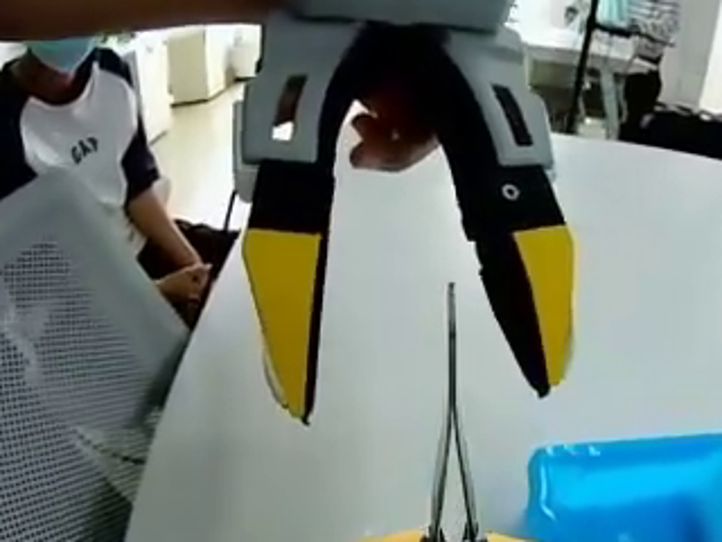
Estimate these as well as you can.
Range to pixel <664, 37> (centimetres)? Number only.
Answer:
159.8
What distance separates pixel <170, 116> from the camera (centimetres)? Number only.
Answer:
345.0
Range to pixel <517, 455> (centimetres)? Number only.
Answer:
24.4
